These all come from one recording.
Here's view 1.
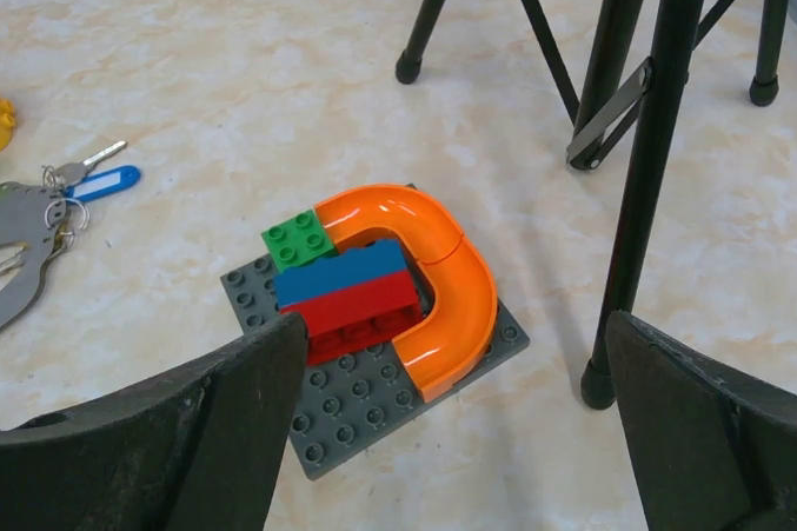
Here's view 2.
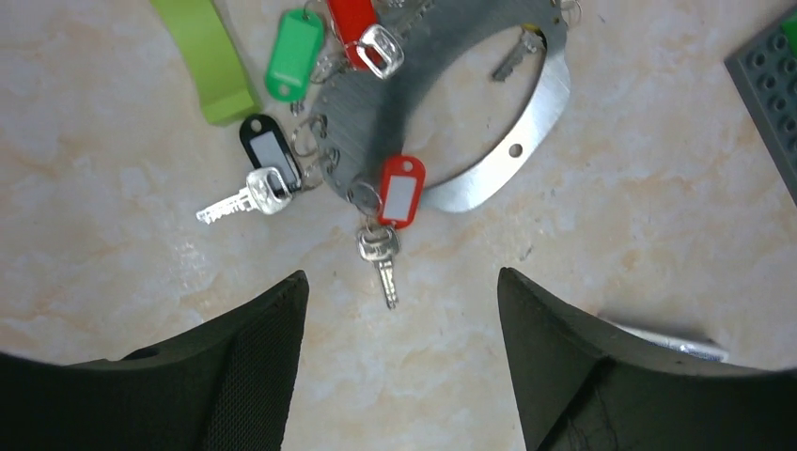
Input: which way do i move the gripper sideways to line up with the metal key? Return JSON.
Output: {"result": "right"}
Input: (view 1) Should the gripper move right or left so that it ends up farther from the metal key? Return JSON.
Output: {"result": "right"}
